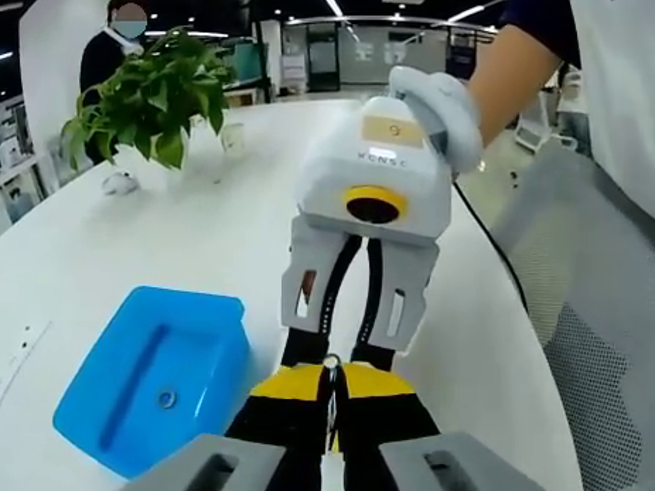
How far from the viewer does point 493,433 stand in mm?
166

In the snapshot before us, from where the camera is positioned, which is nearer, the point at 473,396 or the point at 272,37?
the point at 473,396

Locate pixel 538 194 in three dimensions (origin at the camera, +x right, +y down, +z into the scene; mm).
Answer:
(270, -62, 309)

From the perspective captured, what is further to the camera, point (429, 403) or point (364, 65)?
point (364, 65)

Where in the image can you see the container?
(105,362)

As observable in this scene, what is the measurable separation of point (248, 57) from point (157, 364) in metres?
1.74

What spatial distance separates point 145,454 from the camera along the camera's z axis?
154 mm

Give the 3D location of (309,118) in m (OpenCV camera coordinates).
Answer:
(-0.073, -0.500, 1.097)

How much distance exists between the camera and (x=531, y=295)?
289mm

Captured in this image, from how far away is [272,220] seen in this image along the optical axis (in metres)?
0.45

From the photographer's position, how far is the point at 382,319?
15.5 centimetres

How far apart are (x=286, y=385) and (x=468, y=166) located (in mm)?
123

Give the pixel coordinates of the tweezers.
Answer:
[331, 408]

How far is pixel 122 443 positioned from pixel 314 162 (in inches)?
10.09

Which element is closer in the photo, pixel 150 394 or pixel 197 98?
pixel 150 394

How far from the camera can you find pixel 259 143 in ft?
2.69

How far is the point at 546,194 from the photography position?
0.974 feet

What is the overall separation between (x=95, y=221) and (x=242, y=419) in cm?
61.9

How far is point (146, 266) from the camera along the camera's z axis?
1.169 feet
